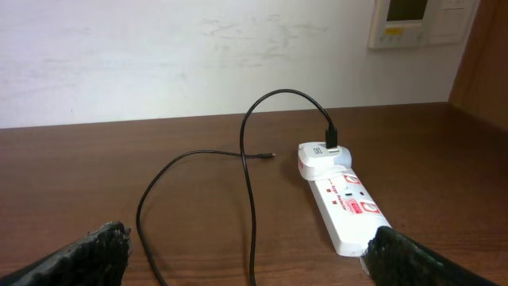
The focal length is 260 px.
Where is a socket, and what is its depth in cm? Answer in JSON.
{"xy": [349, 208], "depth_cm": 30.5}
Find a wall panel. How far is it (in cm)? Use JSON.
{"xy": [409, 22], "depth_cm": 55.3}
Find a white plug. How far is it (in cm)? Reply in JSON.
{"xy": [320, 159], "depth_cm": 34.5}
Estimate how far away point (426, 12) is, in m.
0.546
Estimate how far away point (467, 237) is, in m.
0.295
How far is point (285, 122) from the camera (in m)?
0.578
